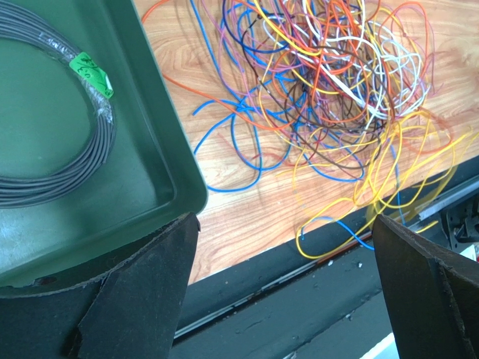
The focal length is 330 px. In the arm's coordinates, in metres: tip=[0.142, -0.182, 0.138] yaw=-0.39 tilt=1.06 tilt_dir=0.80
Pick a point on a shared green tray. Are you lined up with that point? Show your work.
Shared green tray: pixel (28, 111)
Where the gripper would land if it went straight down: (194, 214)
Error right in the picture: about -0.109 m
Error up in the picture: about 0.066 m
Picture right, in the arm's axes = (cos(yaw), sin(yaw)) = (cos(-0.39), sin(-0.39)) = (0.925, -0.380)
Picture up, in the arm's axes = (-sin(yaw), cos(yaw)) = (0.380, 0.925)
Move = error right * picture right + error up * picture up = -0.109 * (0.925, -0.380) + 0.066 * (0.380, 0.925) = (-0.076, 0.102) m
Goal = tip + move = (0.142, -0.182) + (-0.076, 0.102) = (0.066, -0.080) m
Length of the move = sqrt((-0.076)^2 + 0.102^2) = 0.127 m
Lined up (within 0.02 m)? 0.127 >= 0.02, so no
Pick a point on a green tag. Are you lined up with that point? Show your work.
Green tag: pixel (83, 65)
Where the gripper would land if it went straight down: (194, 214)
Error right in the picture: about -0.081 m
Error up in the picture: about 0.097 m
Picture right, in the arm's axes = (cos(yaw), sin(yaw)) = (cos(-0.39), sin(-0.39)) = (0.925, -0.380)
Picture up, in the arm's axes = (-sin(yaw), cos(yaw)) = (0.380, 0.925)
Move = error right * picture right + error up * picture up = -0.081 * (0.925, -0.380) + 0.097 * (0.380, 0.925) = (-0.038, 0.121) m
Goal = tip + move = (0.142, -0.182) + (-0.038, 0.121) = (0.104, -0.061) m
Length of the move = sqrt((-0.038)^2 + 0.121^2) = 0.127 m
Lined up (within 0.02 m)? 0.127 >= 0.02, so no
